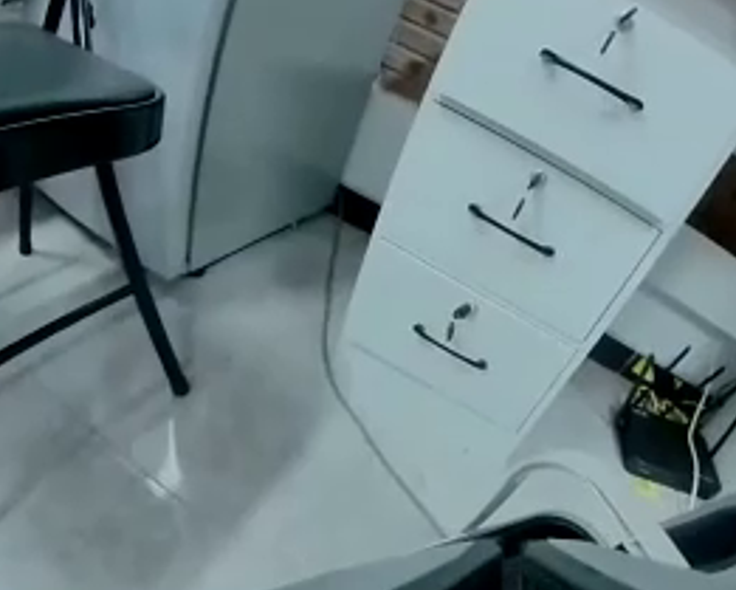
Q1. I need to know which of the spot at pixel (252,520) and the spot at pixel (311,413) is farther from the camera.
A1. It would be the spot at pixel (311,413).

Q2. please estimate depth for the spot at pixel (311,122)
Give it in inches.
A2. The camera is 34.5 inches from the spot at pixel (311,122).

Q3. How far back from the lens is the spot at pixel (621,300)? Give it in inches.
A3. Depth: 17.4 inches.

